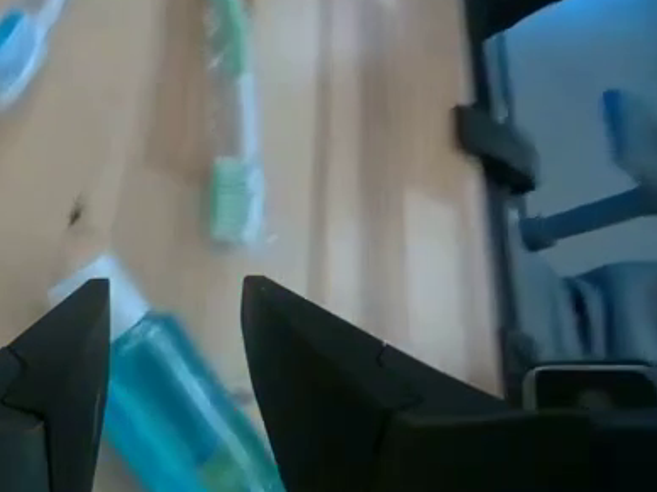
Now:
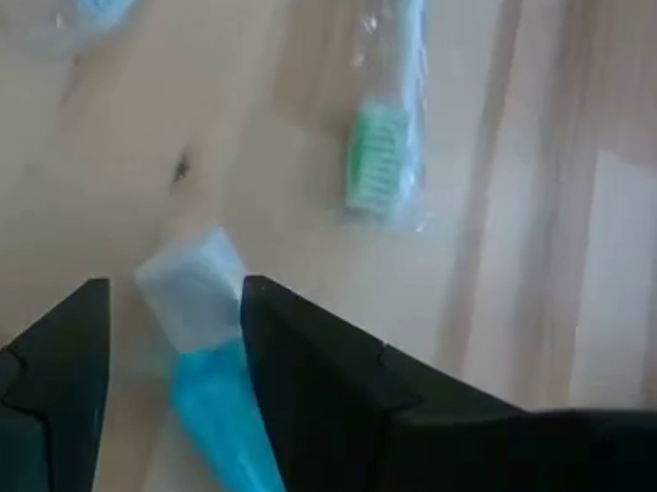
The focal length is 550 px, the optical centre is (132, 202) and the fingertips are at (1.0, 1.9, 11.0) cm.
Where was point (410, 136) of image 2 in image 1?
[254, 179]
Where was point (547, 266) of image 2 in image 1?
[380, 274]
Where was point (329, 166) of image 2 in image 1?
[193, 208]
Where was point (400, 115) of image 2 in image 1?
[245, 164]
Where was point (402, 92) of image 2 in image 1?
[245, 146]
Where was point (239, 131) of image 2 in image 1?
[120, 182]
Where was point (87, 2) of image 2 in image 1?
out of view
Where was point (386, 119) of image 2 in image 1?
[235, 168]
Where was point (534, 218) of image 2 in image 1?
[363, 239]
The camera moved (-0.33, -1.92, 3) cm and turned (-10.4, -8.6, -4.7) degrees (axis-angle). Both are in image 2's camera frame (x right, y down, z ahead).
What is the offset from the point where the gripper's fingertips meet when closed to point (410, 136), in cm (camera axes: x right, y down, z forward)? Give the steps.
Match in image 1: (254, 179)
Lens distortion: small
Without the rotation = (254, 179) rotated by (10.4, 8.6, 4.7) degrees = (354, 88)
Disparity in x = 354 - 410 = -56 px
Pixels from centre = 354 - 132 = 222 px
Depth = (focal length * move right - pixels from centre * move ahead) / disparity = (550 * (-0.33) - 222 * 3) / (-56) = (-181.5 - 666) / (-56) = -847.5 / (-56) = 15.1 cm
Right of the camera = (x - centre x) * depth / focal length = (410 - 132) * 15.1 / 550 = 7.6 cm
Down from the camera = (y - centre y) * depth / focal length = (136 - 202) * 15.1 / 550 = -1.8 cm
From the fingertips = (right, down, depth) - fingertips = (7.6, -1.8, 15.1) - (1.0, 1.9, 11.0) = (6.6, -3.7, 4.1) cm
Would closing now pinch that exact spot? no
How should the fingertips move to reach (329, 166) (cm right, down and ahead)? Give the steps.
Match in image 1: (193, 208)
Lens distortion: small
Without the rotation = (193, 208) rotated by (10.4, 8.6, 4.7) degrees = (284, 115)
Disparity in y = 115 - 166 = -51 px
Pixels from centre = 115 - 202 = -87 px
Depth = (focal length * move down - pixels from centre * move ahead) / disparity = (550 * (-1.92) - (-87) * 3) / (-51) = (-1056 - (-261)) / (-51) = -795 / (-51) = 15.6 cm
Right of the camera = (x - centre x) * depth / focal length = (329 - 132) * 15.6 / 550 = 5.6 cm
Down from the camera = (y - centre y) * depth / focal length = (166 - 202) * 15.6 / 550 = -1.0 cm
From the fingertips = (right, down, depth) - fingertips = (5.6, -1.0, 15.6) - (1.0, 1.9, 11.0) = (4.6, -2.9, 4.6) cm
Would closing now pinch that exact spot? no
